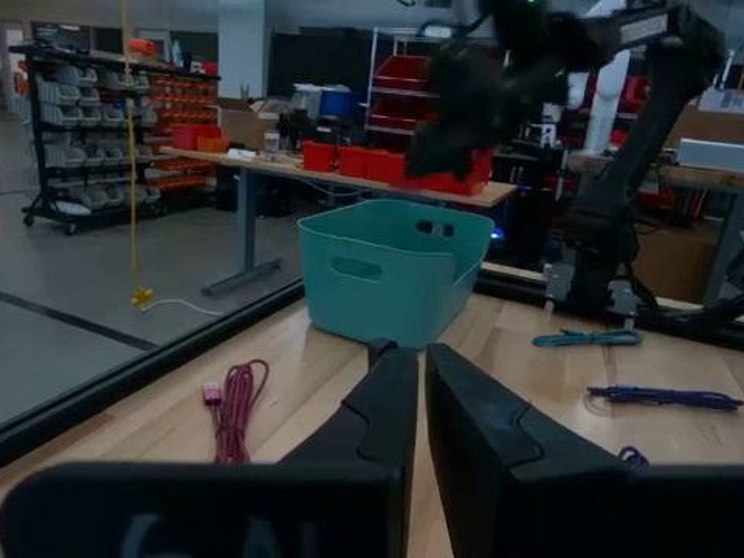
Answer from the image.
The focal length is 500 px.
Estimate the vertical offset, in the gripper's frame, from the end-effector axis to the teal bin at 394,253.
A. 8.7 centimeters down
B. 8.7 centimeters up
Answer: A
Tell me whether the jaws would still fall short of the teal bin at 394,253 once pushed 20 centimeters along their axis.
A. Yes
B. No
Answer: A
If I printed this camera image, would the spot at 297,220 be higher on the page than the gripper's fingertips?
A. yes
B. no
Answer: A
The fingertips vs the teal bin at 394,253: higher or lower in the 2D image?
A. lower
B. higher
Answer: A
